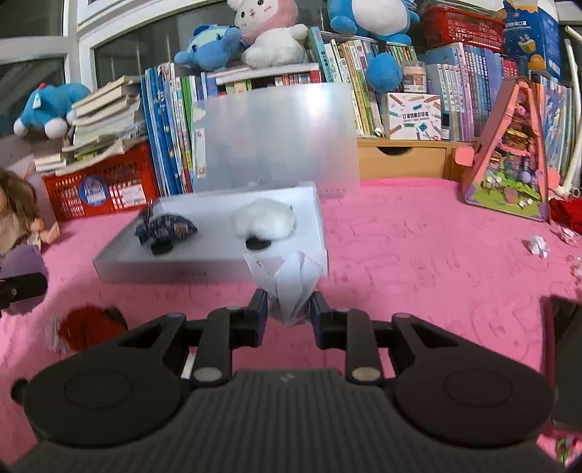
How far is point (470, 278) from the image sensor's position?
9.81 inches

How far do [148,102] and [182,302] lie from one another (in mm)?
422

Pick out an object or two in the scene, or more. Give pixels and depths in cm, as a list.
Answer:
- pink triangle house (509,156): 33.4 cm
- folded paper (291,284): 12.6 cm

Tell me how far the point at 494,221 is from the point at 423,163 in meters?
0.196

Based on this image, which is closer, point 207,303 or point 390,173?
point 207,303

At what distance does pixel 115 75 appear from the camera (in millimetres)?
683

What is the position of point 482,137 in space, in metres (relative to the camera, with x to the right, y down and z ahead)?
(0.369, -0.177, 0.392)

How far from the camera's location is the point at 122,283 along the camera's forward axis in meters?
0.298

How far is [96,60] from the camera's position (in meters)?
0.590

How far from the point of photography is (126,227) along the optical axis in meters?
0.374

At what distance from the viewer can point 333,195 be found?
47.7cm

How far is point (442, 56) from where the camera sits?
0.434 m

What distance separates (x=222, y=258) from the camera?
27.3 cm

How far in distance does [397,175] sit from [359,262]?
28.5cm

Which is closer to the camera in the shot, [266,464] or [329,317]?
[266,464]

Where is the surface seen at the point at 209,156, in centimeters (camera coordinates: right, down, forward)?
(-15.1, -14.4, 49.6)

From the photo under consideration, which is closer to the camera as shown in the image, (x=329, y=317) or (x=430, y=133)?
(x=329, y=317)

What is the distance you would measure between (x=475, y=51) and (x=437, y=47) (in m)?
0.100
